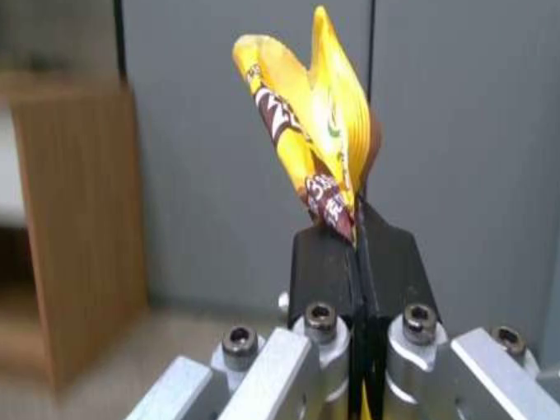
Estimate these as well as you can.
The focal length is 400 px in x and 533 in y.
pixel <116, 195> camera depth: 93.7cm
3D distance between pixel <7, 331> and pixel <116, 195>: 29.7cm
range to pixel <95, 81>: 97.4cm
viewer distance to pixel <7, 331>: 87.0cm
